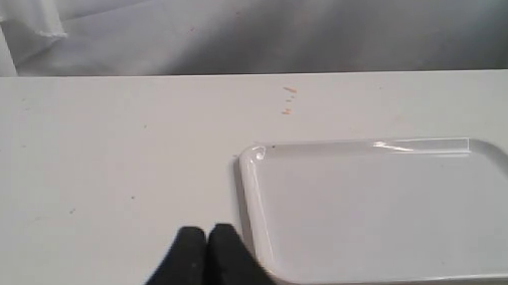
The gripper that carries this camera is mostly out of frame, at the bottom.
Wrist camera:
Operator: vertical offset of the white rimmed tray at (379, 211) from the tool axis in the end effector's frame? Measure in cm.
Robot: Go 13.1 cm down.
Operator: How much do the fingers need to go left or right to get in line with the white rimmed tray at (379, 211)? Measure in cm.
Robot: My estimate is 15.3 cm to the right.
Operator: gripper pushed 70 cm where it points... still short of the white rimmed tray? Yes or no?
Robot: No
